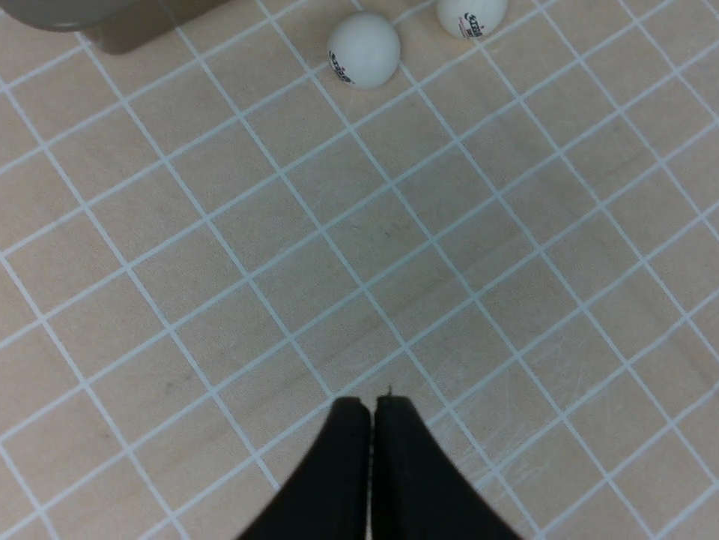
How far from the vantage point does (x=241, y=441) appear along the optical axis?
34.0 cm

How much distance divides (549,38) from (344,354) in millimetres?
228

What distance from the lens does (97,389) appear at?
33.6cm

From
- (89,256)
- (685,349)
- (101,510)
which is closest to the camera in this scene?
(101,510)

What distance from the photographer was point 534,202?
15.30 inches

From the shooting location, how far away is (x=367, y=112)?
387 millimetres

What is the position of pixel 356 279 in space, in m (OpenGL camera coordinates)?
(-0.002, -0.005, -0.365)

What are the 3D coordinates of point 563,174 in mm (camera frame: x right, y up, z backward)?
(119, 55, -395)

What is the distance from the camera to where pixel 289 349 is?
0.35 meters

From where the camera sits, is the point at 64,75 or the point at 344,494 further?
the point at 64,75

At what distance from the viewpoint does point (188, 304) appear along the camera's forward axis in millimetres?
351

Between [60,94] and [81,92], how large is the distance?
0.01 m

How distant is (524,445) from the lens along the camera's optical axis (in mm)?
358

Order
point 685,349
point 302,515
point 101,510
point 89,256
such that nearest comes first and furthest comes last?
1. point 302,515
2. point 101,510
3. point 89,256
4. point 685,349

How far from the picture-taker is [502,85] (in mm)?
402

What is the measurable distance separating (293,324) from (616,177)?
8.16 inches

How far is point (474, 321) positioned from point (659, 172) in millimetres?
147

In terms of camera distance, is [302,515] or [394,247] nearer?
[302,515]

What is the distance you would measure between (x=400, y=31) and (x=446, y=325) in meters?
0.17

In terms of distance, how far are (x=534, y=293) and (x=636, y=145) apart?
113mm

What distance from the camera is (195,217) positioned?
1.184 ft

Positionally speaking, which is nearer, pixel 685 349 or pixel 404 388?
pixel 404 388

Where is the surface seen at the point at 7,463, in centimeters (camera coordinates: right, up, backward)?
(-16.9, -9.3, -32.4)
